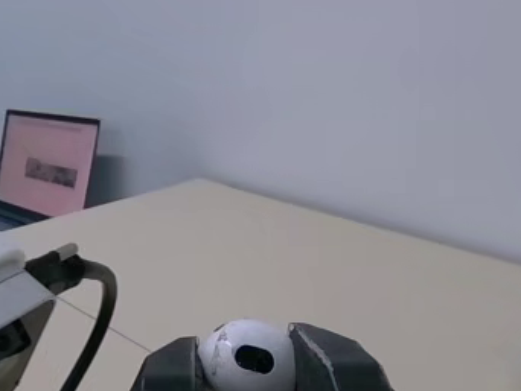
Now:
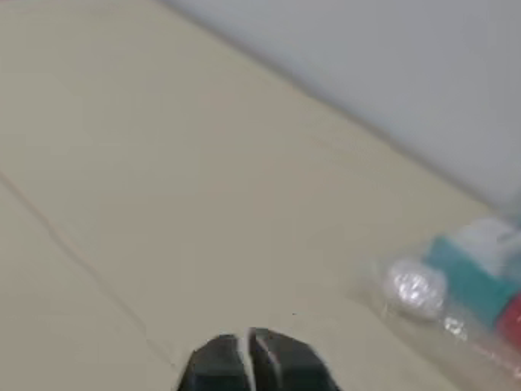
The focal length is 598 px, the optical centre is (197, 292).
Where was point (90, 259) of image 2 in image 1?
out of view
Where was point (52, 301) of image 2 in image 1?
out of view
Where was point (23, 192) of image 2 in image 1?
hidden
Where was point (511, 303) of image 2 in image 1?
out of view
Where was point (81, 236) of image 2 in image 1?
hidden
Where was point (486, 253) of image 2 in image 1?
out of view
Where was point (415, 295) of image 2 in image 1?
out of view
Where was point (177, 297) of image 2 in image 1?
out of view
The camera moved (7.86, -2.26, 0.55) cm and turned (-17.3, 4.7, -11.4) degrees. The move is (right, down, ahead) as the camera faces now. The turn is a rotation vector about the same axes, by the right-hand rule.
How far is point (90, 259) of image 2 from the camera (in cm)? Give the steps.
Match in image 1: out of view, so can't triangulate
Estimated depth ≈ 41.2 cm
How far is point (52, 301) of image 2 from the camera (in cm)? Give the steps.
Match in image 1: out of view, so can't triangulate
Estimated depth ≈ 37.9 cm
